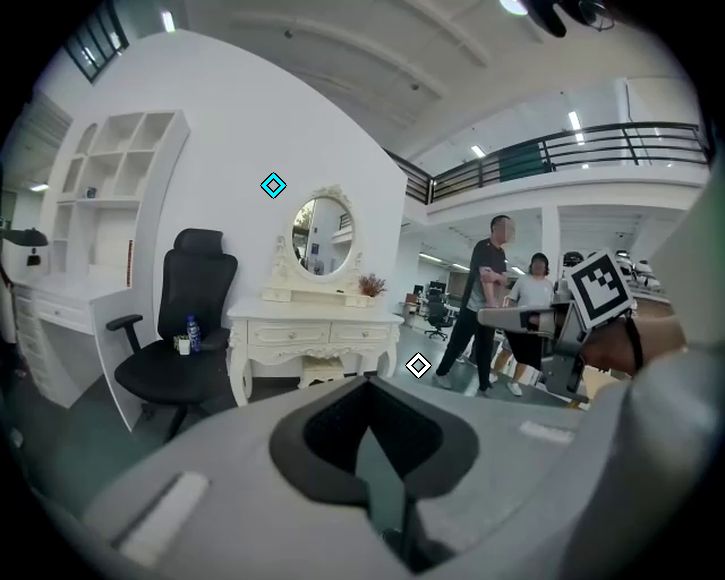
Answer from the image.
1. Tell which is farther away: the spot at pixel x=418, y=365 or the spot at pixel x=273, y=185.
The spot at pixel x=418, y=365.
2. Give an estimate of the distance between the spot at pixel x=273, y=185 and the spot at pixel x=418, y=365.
Around 98.6 in.
